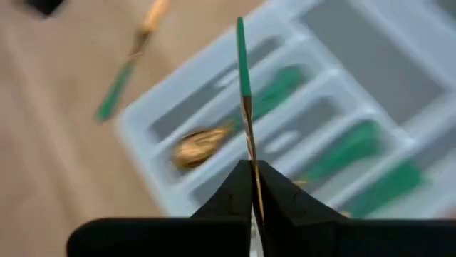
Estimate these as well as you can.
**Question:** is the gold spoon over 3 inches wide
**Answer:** No.

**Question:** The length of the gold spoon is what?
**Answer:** 3.6 inches.

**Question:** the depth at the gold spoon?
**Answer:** 11.8 inches.

